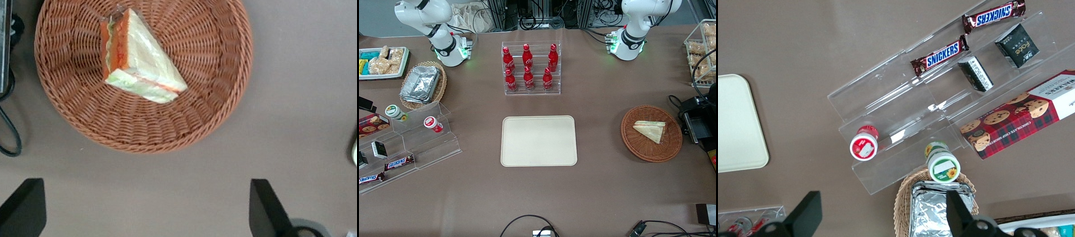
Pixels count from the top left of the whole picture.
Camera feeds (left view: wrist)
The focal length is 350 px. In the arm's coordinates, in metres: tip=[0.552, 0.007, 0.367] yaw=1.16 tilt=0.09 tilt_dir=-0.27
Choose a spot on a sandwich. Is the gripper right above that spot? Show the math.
Sandwich: at (141, 61)
Spot straight below the gripper: (163, 53)
Offset right in the image ≈ -0.025 m
Offset up in the image ≈ 0.001 m
Image right, in the arm's axes = (cos(yaw), sin(yaw)) = (cos(1.16), sin(1.16)) = (0.399, 0.917)
Image up, in the arm's axes = (-sin(yaw), cos(yaw)) = (-0.917, 0.399)
Move = offset right × image right + offset up × image up = -0.025 × (0.399, 0.917) + 0.001 × (-0.917, 0.399) = (-0.011, -0.023) m
New position = tip + move = (0.552, 0.007) + (-0.011, -0.023) = (0.541, -0.016) m
Length of the move = √((-0.011)² + (-0.023)²) = 0.025 m
Lined up (within 0.02 m)? 0.025 ≥ 0.02, so no
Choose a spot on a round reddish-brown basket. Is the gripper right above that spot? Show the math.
Round reddish-brown basket: at (211, 14)
Spot straight below the gripper: (163, 53)
Offset right in the image ≈ 0.069 m
Offset up in the image ≈ 0.047 m
Image right, in the arm's axes = (cos(yaw), sin(yaw)) = (cos(1.16), sin(1.16)) = (0.399, 0.917)
Image up, in the arm's axes = (-sin(yaw), cos(yaw)) = (-0.917, 0.399)
Move = offset right × image right + offset up × image up = 0.069 × (0.399, 0.917) + 0.047 × (-0.917, 0.399) = (-0.016, 0.082) m
New position = tip + move = (0.552, 0.007) + (-0.016, 0.082) = (0.536, 0.089) m
Length of the move = √((-0.016)² + 0.082²) = 0.084 m
Lined up (within 0.02 m)? 0.084 ≥ 0.02, so no
